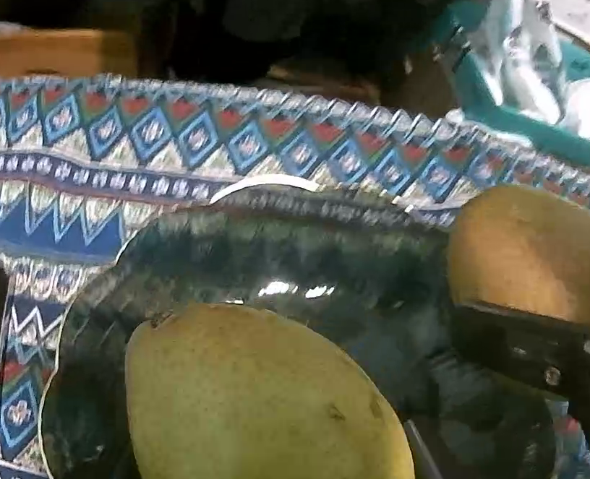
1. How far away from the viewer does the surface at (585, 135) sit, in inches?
It's roughly 20.0 in from the lens.
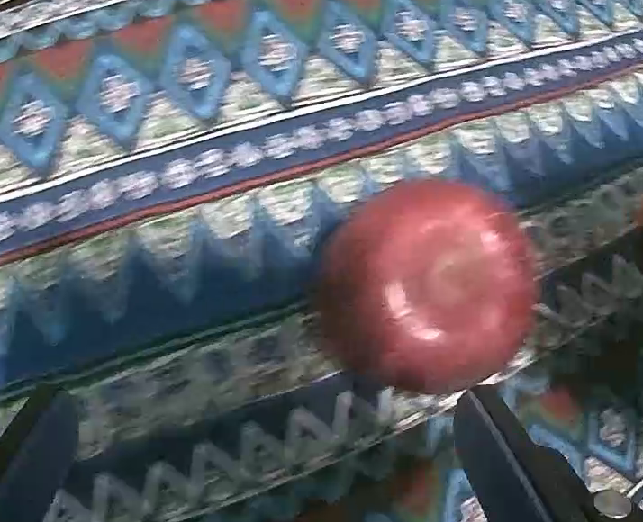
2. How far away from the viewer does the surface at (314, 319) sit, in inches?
It's roughly 8.0 in from the lens.
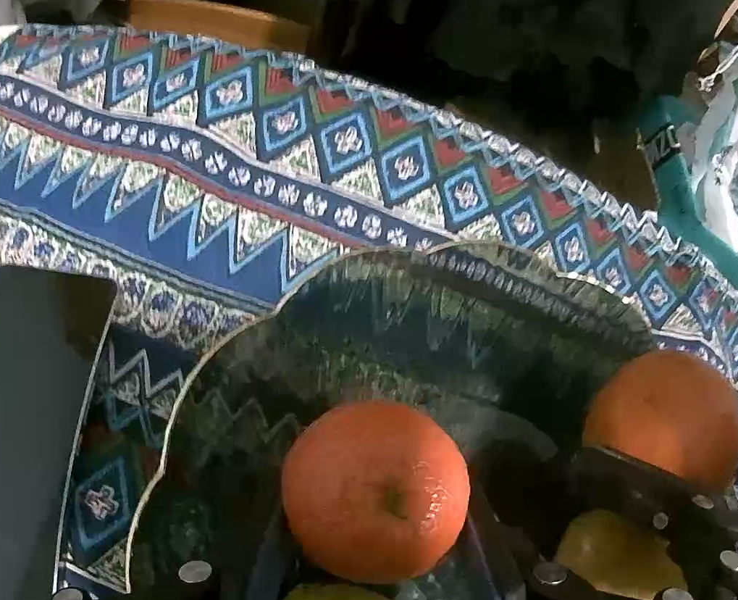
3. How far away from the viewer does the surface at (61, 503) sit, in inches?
It's roughly 4.9 in from the lens.
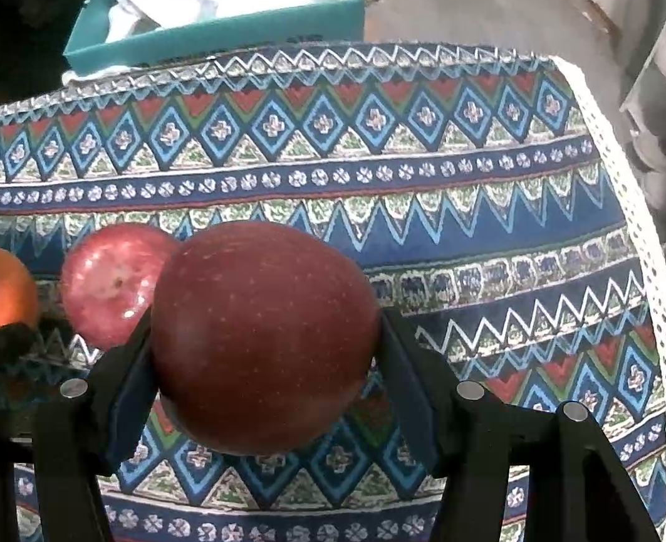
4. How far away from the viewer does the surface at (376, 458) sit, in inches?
It's roughly 7.1 in from the lens.
